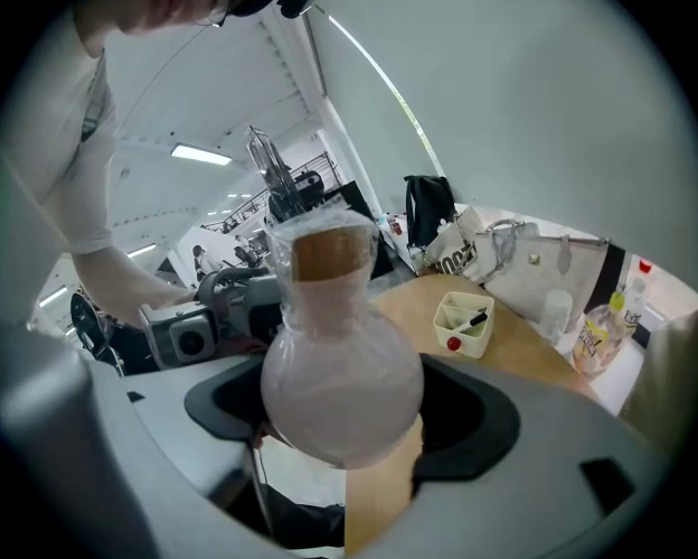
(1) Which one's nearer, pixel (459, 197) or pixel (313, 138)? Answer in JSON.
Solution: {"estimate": "pixel (459, 197)"}
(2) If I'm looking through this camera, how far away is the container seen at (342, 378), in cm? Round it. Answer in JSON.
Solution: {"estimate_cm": 7}
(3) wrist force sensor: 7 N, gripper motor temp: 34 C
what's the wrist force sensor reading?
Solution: The wrist force sensor reads 7 N.
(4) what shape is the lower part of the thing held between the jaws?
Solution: It's round, like a ball.
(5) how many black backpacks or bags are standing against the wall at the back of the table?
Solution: There is one black bag there.
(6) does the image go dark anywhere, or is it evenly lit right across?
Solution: The corners go dark, while the middle is lit well enough to see.
